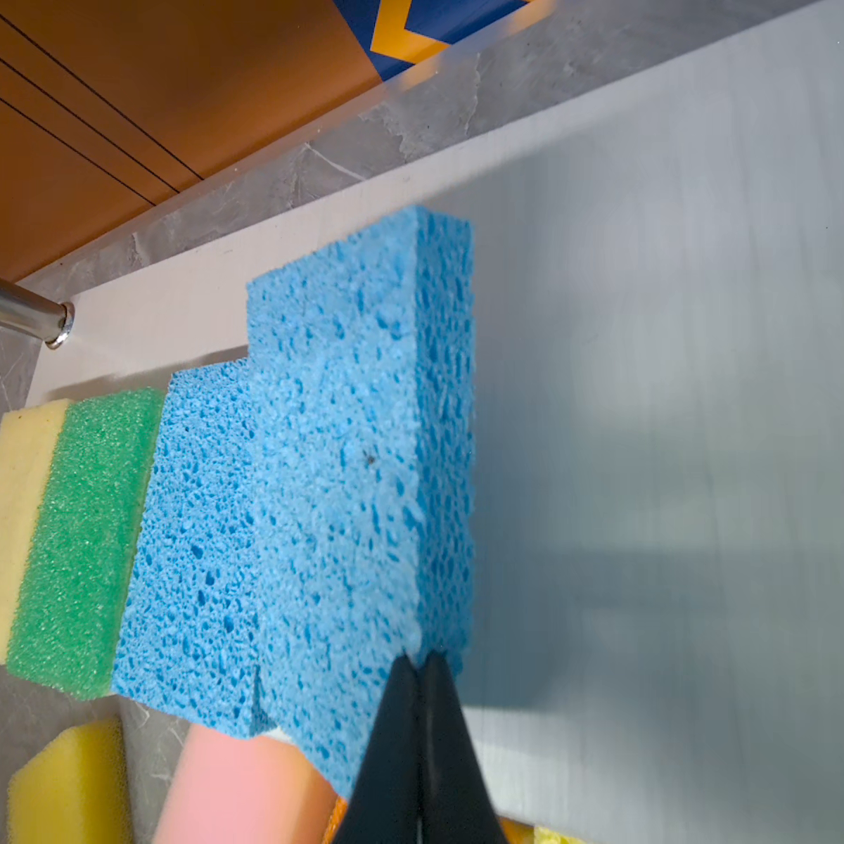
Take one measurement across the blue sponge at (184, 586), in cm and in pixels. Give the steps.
Real size ≈ 12.5 cm
Opposite edges: (173, 377), (191, 720)
Size in pixels = √((191 - 173)² + (720 - 377)²) = 343 px
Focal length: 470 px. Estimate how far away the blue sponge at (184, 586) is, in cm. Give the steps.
Depth = focal length · real size / size in pixels = 470 · 12.5 / 343 = 17.1 cm
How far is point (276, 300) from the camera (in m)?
0.124
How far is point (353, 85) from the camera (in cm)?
35.3
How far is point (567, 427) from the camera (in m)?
0.134
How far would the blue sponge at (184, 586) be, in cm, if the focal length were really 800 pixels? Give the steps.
Depth = focal length · real size / size in pixels = 800 · 12.5 / 343 = 29.2 cm
